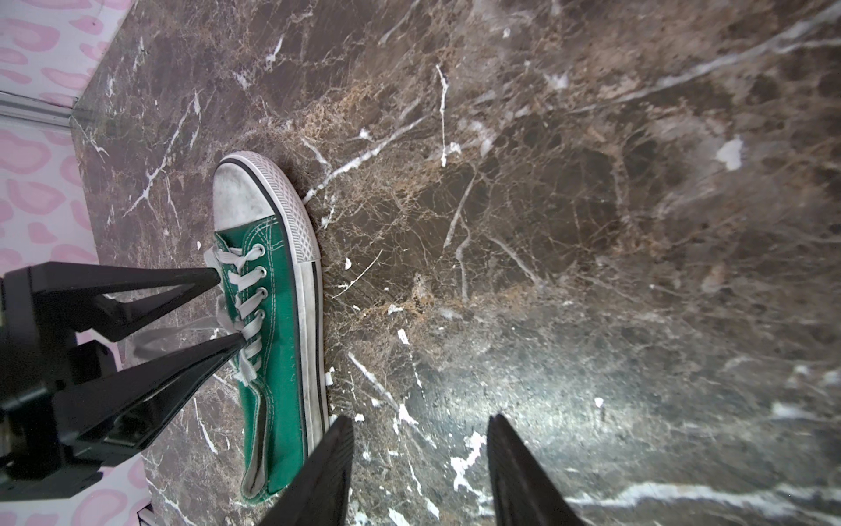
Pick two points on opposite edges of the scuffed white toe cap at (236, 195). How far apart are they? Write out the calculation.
Physical size ≈ 4.6 cm
Edge pixels: (228, 163), (244, 224)
Size in the image = sqrt((244 - 228)^2 + (224 - 163)^2) = 63 px
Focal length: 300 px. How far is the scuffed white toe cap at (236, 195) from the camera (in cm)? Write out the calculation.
Distance = focal length * physical size / size in the image = 300 * 4.6 / 63 = 21.9 cm
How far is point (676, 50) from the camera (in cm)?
12.4
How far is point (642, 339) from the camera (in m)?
0.14
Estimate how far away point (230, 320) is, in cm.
24.2
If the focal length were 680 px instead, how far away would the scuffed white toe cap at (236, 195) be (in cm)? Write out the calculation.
Distance = focal length * physical size / size in the image = 680 * 4.6 / 63 = 49.7 cm
